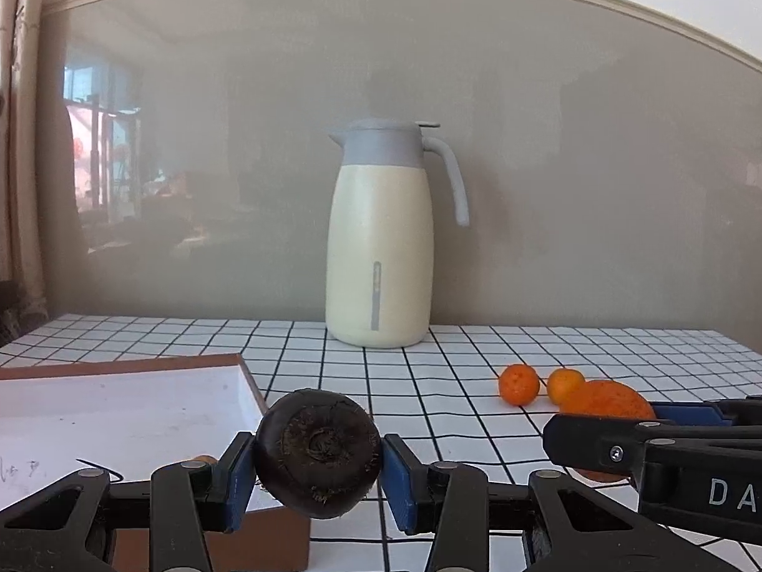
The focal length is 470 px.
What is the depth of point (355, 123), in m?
0.50
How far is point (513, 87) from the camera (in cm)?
57.4
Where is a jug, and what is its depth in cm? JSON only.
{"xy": [379, 232], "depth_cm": 51.2}
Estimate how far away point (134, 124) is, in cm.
62.3
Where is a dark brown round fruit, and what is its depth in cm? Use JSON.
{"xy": [317, 454], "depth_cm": 13.4}
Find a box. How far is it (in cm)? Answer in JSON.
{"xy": [251, 384], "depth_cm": 34.0}
